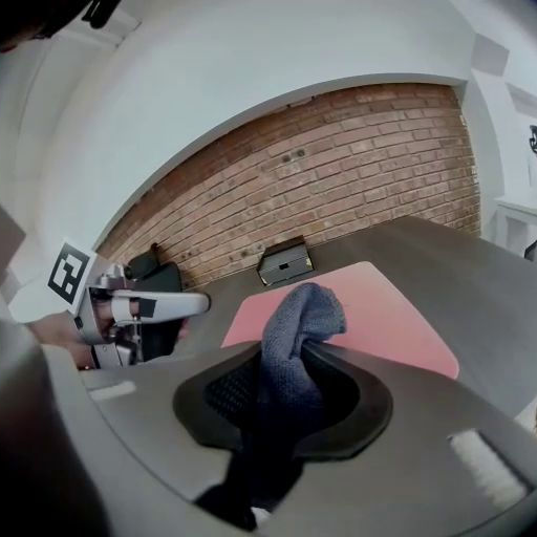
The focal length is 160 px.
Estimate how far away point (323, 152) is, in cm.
62.4
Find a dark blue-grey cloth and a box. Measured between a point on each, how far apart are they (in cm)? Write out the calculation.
Dark blue-grey cloth: at (310, 321), depth ≈ 10.3 cm
Box: at (287, 260), depth ≈ 57.1 cm
Difference in the image plane ≈ 5.0 cm
Depth difference = 57.1 - 10.3 = 46.8 cm
Distance = sqrt(difference in the image plane^2 + depth difference^2) = sqrt(5.0^2 + 46.8^2) = 47.1 cm
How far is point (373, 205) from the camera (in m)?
0.689
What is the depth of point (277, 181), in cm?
69.4
